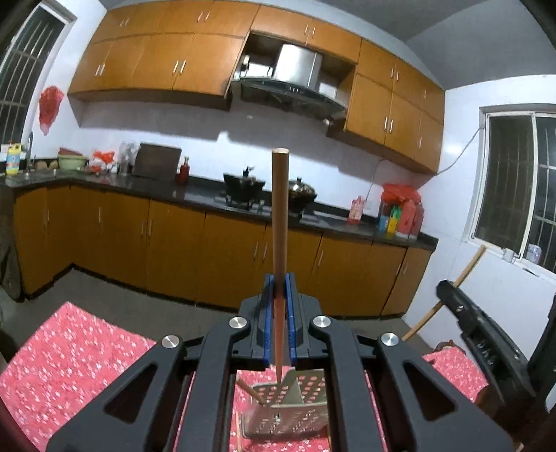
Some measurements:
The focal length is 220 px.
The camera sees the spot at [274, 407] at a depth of 18.8 centimeters.
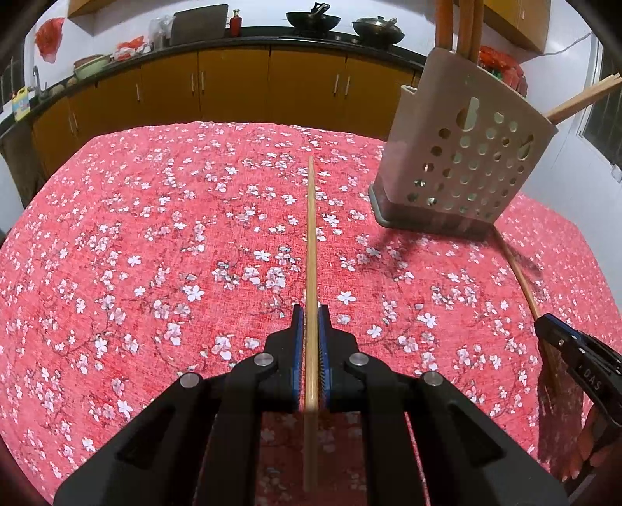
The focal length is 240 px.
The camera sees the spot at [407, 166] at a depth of 14.8 centimeters.
